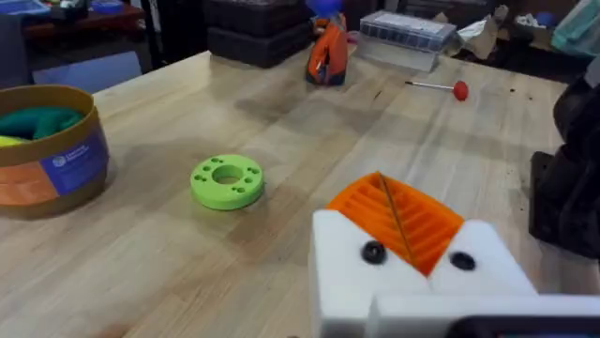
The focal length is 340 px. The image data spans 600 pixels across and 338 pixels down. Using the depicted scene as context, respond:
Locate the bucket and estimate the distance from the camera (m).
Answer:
(47, 149), 0.325 m

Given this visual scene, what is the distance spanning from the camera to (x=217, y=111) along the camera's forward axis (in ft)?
1.917

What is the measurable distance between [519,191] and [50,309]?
0.546 meters

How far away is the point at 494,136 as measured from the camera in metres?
0.574

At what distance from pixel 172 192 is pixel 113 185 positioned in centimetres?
7.3

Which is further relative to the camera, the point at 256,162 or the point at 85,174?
the point at 256,162

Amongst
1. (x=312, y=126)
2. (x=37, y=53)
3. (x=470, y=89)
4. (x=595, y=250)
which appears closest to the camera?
(x=595, y=250)

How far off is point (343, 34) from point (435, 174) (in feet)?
1.187

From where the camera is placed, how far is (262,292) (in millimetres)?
317

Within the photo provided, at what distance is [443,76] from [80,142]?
28.54 inches

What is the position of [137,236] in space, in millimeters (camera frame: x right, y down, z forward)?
(-169, 67, 361)

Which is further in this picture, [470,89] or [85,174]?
[470,89]

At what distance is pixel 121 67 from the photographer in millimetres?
1469

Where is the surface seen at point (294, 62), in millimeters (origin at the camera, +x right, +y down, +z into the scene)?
(-6, -254, 789)

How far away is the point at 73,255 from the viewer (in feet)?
1.101

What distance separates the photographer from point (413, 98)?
0.675 m

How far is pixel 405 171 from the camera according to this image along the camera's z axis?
18.88 inches

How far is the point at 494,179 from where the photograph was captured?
478 mm
